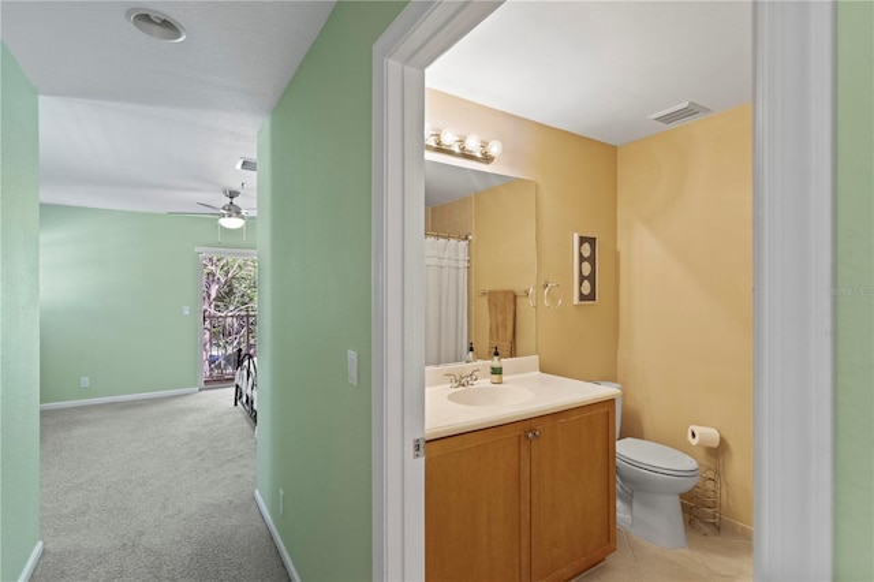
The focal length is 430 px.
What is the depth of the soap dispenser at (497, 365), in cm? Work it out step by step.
Edges: (495, 346), (496, 384)
Physical size ≈ 20.1 cm
Size in pixels = √((496 - 495)² + (384 - 346)²) = 38 px
Distance from the camera = focal length × physical size / size in pixels = 430 × 20.1 / 38 = 227.4 cm
